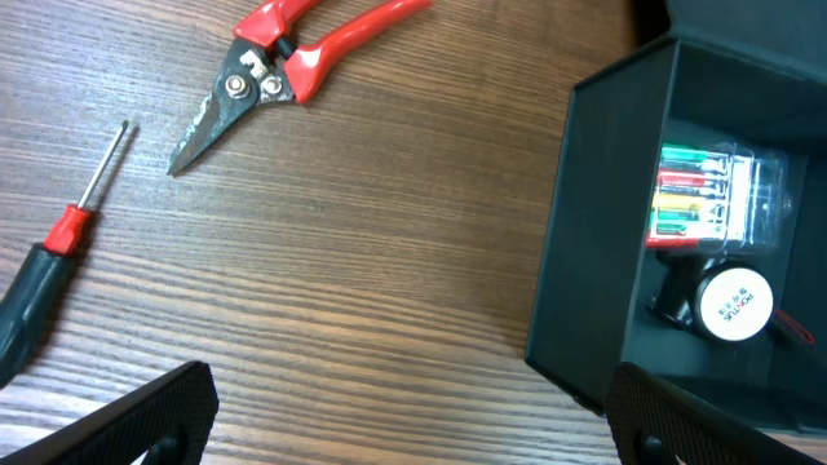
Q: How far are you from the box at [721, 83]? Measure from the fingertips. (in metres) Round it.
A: 0.24
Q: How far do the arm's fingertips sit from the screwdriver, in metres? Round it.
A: 0.21
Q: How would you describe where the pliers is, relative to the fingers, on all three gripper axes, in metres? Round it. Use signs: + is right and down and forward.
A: -0.08, -0.05, 0.16
